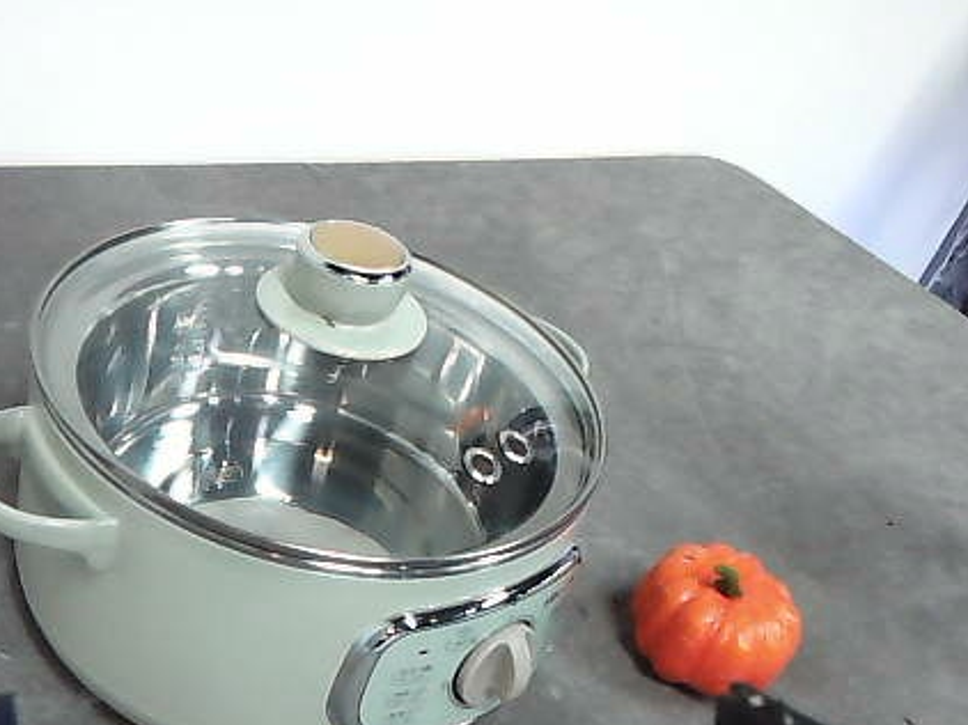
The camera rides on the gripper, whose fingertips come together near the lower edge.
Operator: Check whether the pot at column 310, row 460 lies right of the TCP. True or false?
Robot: false
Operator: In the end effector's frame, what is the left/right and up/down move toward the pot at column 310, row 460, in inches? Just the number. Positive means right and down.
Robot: -1.2, 3.7
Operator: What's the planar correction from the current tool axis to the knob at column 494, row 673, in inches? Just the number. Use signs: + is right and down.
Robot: 1.9, 4.9
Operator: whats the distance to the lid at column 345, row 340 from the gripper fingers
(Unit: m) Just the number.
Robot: 0.284
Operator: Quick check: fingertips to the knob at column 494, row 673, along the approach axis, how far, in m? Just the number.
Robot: 0.235
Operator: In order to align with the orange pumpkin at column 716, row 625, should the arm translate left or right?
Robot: right
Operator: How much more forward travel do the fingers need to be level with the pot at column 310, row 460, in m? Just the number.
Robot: 0.409
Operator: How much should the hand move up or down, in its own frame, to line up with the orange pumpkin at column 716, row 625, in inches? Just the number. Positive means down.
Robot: 6.2
